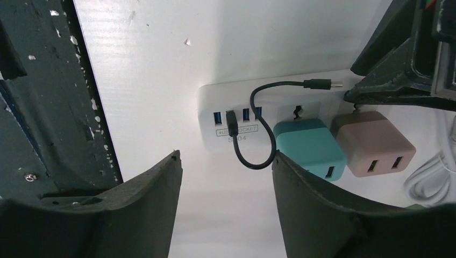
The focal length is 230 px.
Which half of the photo would you search to find the plug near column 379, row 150, left or right?
A: right B: left
A

Would shifting the gripper slightly rightward, as seen by the camera, bring it nearer to the teal adapter?
A: yes B: no
A

If the picture loses rows of pixels from its top, does the white power strip outlast the plug?
A: no B: yes
A

Which piece, left or right, would the teal adapter land in if the picture were sliced top to bottom at a point between the plug and the teal adapter?
A: left B: right
A

Sweeping upward from the bottom border of the picture, would the teal adapter be reached after the white power strip?
A: no B: yes
A

